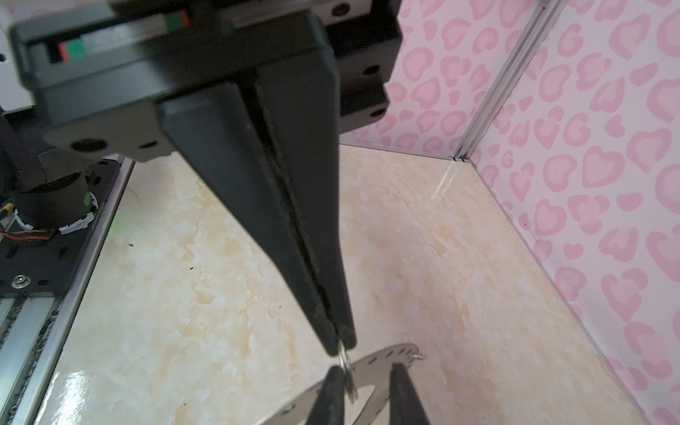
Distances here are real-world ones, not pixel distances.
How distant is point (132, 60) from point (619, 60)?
720 millimetres

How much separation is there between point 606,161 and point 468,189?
0.263 meters

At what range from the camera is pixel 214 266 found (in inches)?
16.40

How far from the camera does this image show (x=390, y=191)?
0.620m

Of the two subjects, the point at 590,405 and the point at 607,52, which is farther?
the point at 607,52

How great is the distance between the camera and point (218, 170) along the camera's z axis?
81 mm

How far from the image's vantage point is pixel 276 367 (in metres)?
0.356

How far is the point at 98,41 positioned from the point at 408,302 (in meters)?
0.439

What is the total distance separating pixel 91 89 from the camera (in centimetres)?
7.8

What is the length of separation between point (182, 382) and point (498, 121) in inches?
31.19

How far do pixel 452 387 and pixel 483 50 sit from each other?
64.9 centimetres

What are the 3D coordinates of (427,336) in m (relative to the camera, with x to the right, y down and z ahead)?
(0.122, 0.160, 0.427)

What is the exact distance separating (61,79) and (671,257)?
26.15 inches

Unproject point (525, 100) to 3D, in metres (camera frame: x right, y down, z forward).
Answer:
(0.429, -0.242, 0.682)

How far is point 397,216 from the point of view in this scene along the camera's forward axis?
0.574 m

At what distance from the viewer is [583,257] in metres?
0.543

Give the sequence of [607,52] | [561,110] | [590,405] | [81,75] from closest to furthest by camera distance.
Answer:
[81,75] < [590,405] < [607,52] < [561,110]

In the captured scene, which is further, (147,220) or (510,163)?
(510,163)

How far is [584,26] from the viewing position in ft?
1.840

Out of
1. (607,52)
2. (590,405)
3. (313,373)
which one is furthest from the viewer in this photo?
(607,52)

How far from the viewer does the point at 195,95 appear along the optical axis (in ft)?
0.256

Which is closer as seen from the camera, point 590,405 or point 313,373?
point 313,373

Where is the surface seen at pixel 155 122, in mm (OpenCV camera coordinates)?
(-49, -23, 88)
